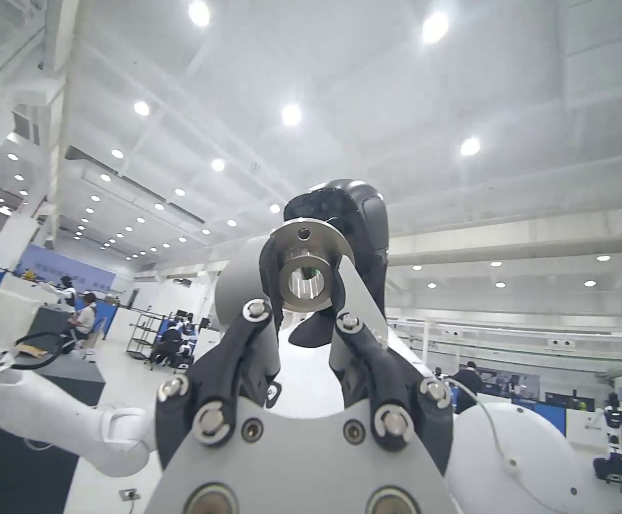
Input: Tell me how far into the scene the spot at pixel (475, 202) sits, measured from the camera. Report lengths in m. Leave out the unit.
Output: 5.14
Input: Tell me how far into the scene the spot at pixel (366, 42) sits, measured from the camera. Report lengths in m. Leave out the unit.
Output: 3.26
Input: Tell me how far into the scene the grey metal flanged hub at (317, 237) sits, measured from the camera. Report lengths in m. Leave out the unit.
Output: 0.13
Input: Tell me how far into the scene the spot at pixel (409, 296) sits, measured from the camera. Report lengths in m. Leave out the unit.
Output: 8.06
Input: Tell me how far into the scene the spot at pixel (253, 63) sits, measured from the camera. Report lengths in m. Leave out the unit.
Output: 3.72
Input: Tell me how far into the scene the spot at pixel (301, 65) sits, measured from the camera. Report lengths in m. Leave out the unit.
Output: 3.66
Input: distance from camera to the spot at pixel (335, 137)? Report lengths in m. Leave out the unit.
Output: 4.56
Input: camera to the spot at pixel (413, 84) distance pls
Report lengths in m. Leave out the unit.
Output: 3.59
